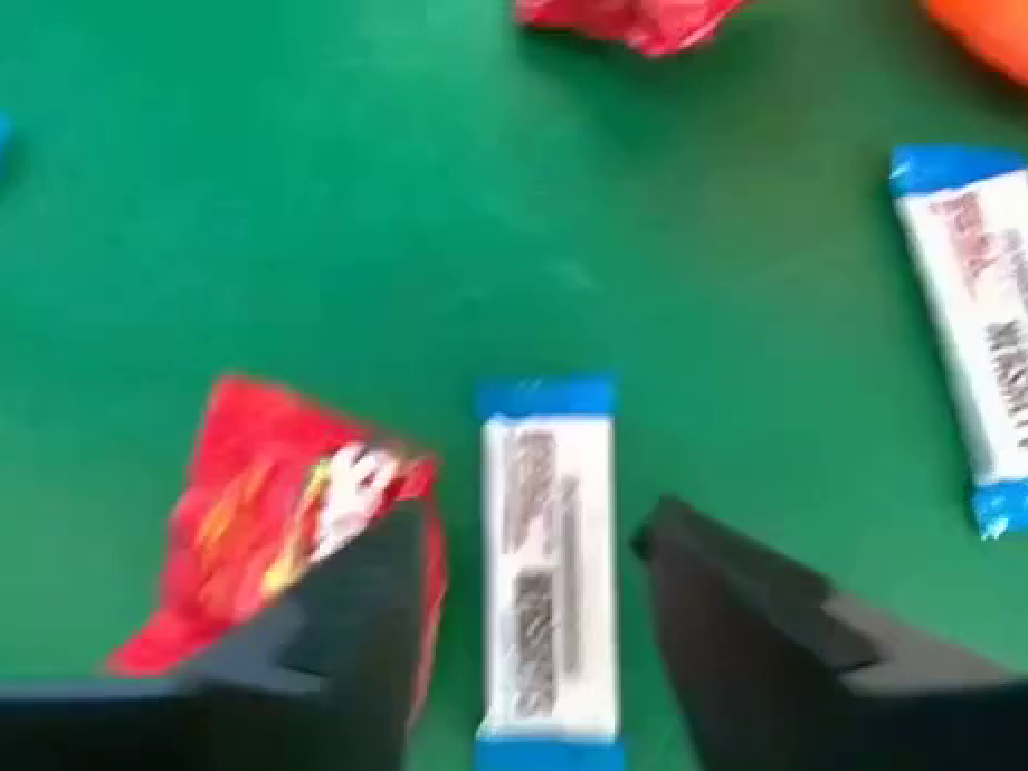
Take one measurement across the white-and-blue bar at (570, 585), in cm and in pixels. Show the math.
True span ~ 3.1 cm
Opposite edges: (483, 585), (617, 585)
Span in the image = 617 - 483 = 134 px
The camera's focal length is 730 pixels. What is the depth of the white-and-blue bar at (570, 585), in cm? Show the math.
Distance from the camera = focal length * true span / span in the image = 730 * 3.1 / 134 = 16.9 cm
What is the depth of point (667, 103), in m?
0.189
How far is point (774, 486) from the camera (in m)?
0.173
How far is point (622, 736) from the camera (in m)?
0.166
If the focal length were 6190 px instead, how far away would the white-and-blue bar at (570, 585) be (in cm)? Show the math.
Distance from the camera = focal length * true span / span in the image = 6190 * 3.1 / 134 = 143.2 cm
